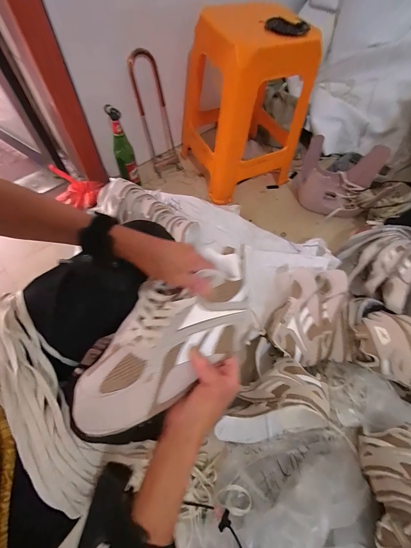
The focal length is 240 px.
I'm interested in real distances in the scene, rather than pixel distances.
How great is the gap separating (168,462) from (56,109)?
101.9 cm

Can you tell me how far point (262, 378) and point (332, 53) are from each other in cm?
136.3

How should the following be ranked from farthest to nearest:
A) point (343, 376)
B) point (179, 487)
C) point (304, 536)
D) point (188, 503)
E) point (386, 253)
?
point (386, 253)
point (343, 376)
point (188, 503)
point (304, 536)
point (179, 487)

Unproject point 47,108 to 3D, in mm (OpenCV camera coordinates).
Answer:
(-526, -551, 785)

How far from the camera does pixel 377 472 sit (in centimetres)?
47.5

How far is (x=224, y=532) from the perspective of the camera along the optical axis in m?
0.483

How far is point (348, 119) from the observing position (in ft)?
3.415

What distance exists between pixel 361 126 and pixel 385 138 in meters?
0.122

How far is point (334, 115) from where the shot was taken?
104.5 centimetres

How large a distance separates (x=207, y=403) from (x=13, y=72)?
1058 millimetres

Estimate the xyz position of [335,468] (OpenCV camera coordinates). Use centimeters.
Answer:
(28.8, 42.8, 52.2)

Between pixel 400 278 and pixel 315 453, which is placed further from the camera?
pixel 400 278

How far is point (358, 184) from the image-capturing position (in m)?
1.017

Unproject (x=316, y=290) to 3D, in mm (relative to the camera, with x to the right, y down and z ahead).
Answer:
(287, 42, 611)

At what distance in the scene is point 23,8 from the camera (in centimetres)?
49.5

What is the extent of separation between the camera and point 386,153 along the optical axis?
0.928 metres

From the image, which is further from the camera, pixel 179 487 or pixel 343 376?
pixel 343 376

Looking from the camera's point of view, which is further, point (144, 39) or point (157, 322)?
point (144, 39)

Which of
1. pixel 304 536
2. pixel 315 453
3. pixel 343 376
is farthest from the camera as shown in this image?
pixel 343 376

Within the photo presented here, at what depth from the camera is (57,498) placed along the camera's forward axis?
254 mm

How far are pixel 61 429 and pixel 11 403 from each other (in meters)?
0.069

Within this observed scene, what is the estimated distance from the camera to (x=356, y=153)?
1.083 meters

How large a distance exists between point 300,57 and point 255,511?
45.97 inches
